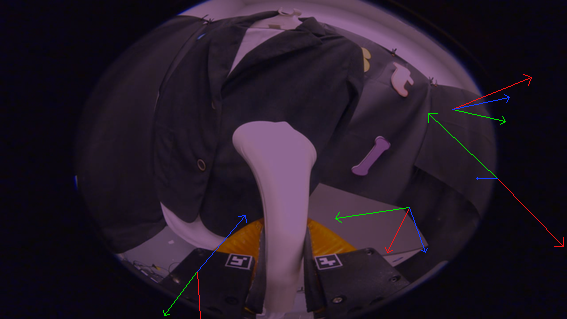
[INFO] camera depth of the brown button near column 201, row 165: 220 millimeters
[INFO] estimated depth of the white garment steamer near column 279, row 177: 120 millimeters
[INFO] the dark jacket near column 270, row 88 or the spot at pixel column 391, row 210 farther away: the spot at pixel column 391, row 210
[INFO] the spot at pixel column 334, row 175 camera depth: 749 millimeters
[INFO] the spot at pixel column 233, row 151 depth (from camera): 218 millimeters
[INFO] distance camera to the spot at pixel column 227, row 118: 198 millimeters
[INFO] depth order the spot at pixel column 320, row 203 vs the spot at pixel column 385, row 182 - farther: the spot at pixel column 385, row 182
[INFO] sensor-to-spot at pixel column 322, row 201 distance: 389 millimeters
